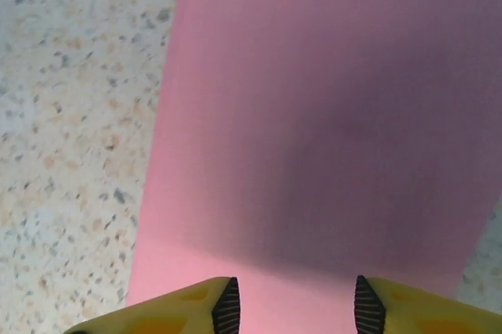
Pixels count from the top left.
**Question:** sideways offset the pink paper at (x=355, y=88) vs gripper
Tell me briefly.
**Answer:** From here, 1.5 centimetres right.

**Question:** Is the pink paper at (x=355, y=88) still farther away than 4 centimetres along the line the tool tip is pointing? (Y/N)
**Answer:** N.

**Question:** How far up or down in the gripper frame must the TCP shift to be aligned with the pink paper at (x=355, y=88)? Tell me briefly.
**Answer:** Go 4.9 centimetres up.

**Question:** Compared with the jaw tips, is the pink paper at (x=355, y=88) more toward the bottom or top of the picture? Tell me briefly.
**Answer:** The pink paper at (x=355, y=88) is closer to the top edge than the jaw tips.

